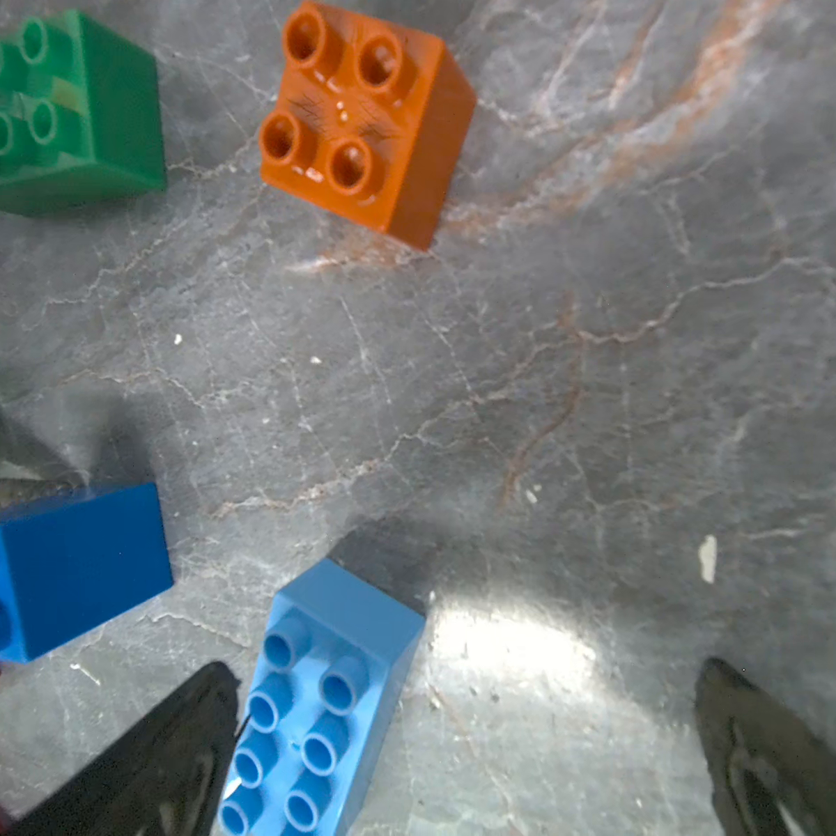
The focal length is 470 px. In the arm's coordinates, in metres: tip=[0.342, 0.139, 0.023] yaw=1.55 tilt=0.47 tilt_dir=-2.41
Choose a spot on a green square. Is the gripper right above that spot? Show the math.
Green square: at (42, 111)
Going straight down, the gripper lands at: (494, 635)
Gap right in the image: about -0.104 m
Gap up in the image: about 0.114 m
Image right, in the arm's axes = (cos(yaw), sin(yaw)) = (cos(1.55), sin(1.55)) = (0.021, 1.000)
Image up, in the arm's axes = (-sin(yaw), cos(yaw)) = (-1.000, 0.021)
Move = gap right * image right + gap up * image up = -0.104 * (0.021, 1.000) + 0.114 * (-1.000, 0.021) = (-0.116, -0.102) m
New position = tip + move = (0.342, 0.139) + (-0.116, -0.102) = (0.226, 0.037) m
Distance to move = sqrt((-0.116)^2 + (-0.102)^2) = 0.154 m
Lined up (within 0.02 m)? 0.154 >= 0.02, so no
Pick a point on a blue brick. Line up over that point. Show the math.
Blue brick: at (37, 570)
Going straight down, the gripper lands at: (494, 635)
Gap right in the image: about -0.105 m
Gap up in the image: about 0.013 m
Image right, in the arm's axes = (cos(yaw), sin(yaw)) = (cos(1.55), sin(1.55)) = (0.021, 1.000)
Image up, in the arm's axes = (-sin(yaw), cos(yaw)) = (-1.000, 0.021)
Move = gap right * image right + gap up * image up = -0.105 * (0.021, 1.000) + 0.013 * (-1.000, 0.021) = (-0.015, -0.105) m
New position = tip + move = (0.342, 0.139) + (-0.015, -0.105) = (0.327, 0.034) m
Distance to move = sqrt((-0.015)^2 + (-0.105)^2) = 0.106 m
Lined up already (within 0.02 m)? 0.106 >= 0.02, so no
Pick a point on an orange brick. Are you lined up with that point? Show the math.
Orange brick: at (362, 134)
Going straight down, the gripper lands at: (494, 635)
Gap right in the image: about -0.021 m
Gap up in the image: about 0.100 m
Image right, in the arm's axes = (cos(yaw), sin(yaw)) = (cos(1.55), sin(1.55)) = (0.021, 1.000)
Image up, in the arm's axes = (-sin(yaw), cos(yaw)) = (-1.000, 0.021)
Move = gap right * image right + gap up * image up = -0.021 * (0.021, 1.000) + 0.100 * (-1.000, 0.021) = (-0.100, -0.019) m
New position = tip + move = (0.342, 0.139) + (-0.100, -0.019) = (0.242, 0.120) m
Distance to move = sqrt((-0.100)^2 + (-0.019)^2) = 0.102 m
Lined up (within 0.02 m)? 0.102 >= 0.02, so no
